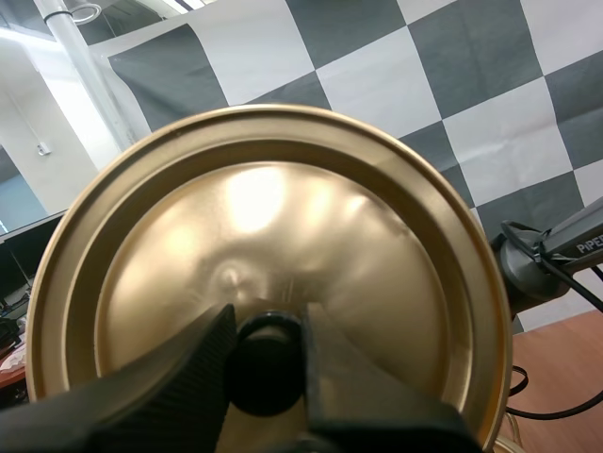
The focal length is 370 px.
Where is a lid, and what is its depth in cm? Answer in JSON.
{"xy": [258, 208], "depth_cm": 14.6}
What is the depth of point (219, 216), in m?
0.146
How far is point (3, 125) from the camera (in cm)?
352.0
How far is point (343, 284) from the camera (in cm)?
14.2
